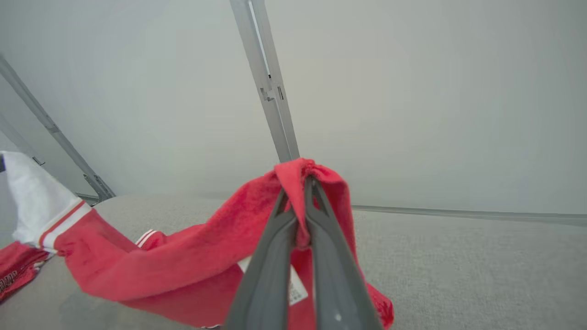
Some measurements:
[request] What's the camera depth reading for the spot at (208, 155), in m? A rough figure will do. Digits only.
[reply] 0.82
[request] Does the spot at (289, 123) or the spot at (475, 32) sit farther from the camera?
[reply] spot at (289, 123)
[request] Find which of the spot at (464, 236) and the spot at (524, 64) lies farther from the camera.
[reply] spot at (524, 64)
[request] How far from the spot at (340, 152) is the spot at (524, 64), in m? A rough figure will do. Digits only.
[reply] 0.43
